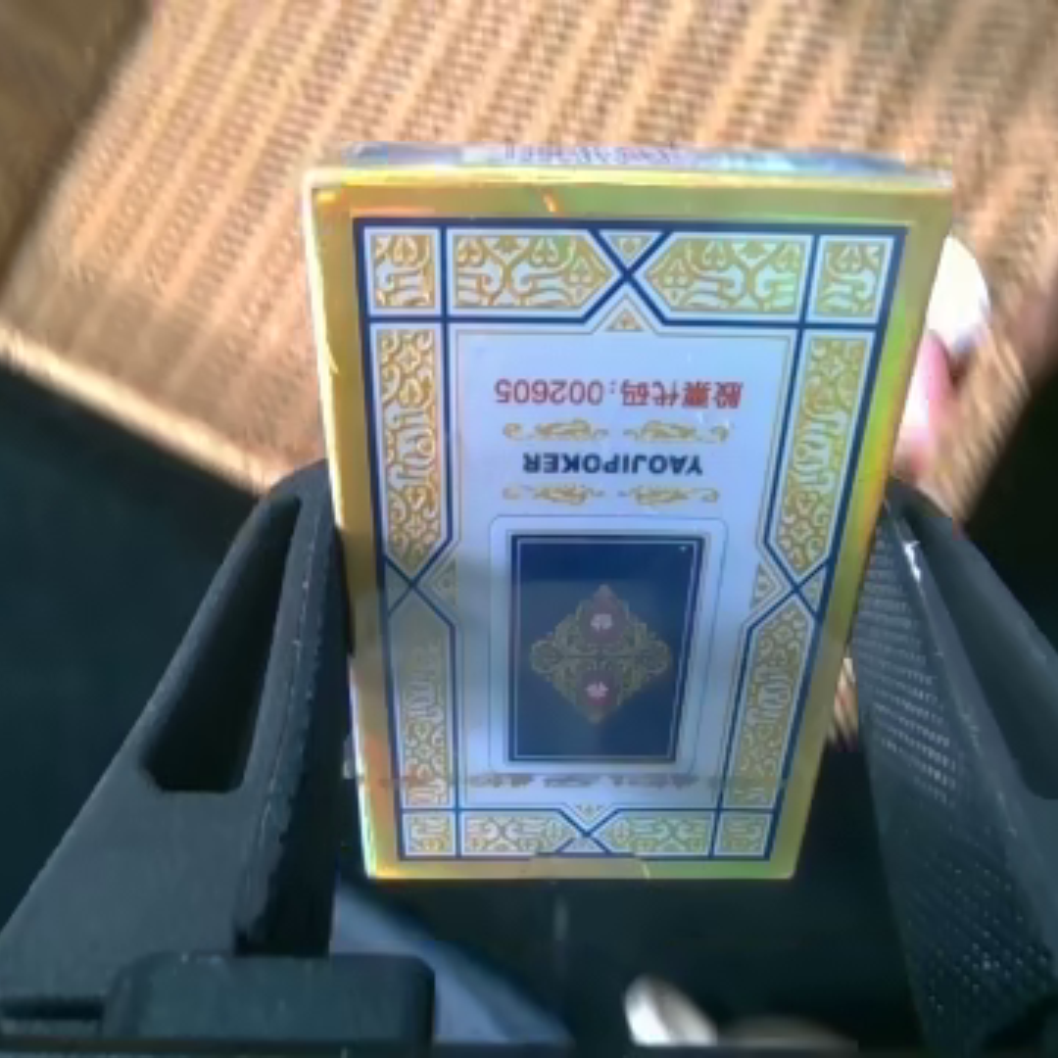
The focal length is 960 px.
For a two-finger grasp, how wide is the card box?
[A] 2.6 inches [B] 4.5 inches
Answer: A
